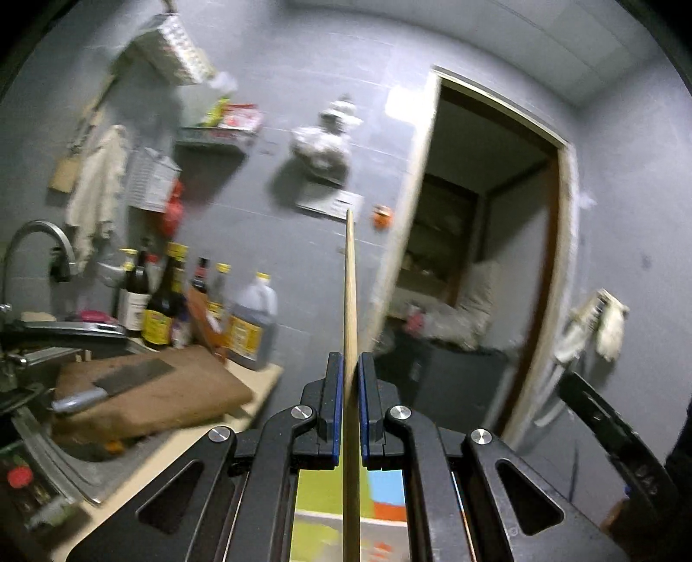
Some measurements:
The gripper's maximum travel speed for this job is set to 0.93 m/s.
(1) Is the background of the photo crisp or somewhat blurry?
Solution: Somewhat blurry
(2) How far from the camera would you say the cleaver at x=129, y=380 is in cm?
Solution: 33.2 centimetres
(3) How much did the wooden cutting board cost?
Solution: Can't tell from the photo
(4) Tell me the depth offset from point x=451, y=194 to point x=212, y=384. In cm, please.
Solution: -162.9 centimetres
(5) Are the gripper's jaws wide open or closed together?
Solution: Closed, on a thin stick
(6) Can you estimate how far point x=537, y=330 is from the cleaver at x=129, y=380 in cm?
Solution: 128.1 centimetres
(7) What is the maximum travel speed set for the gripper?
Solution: 0.93 m/s
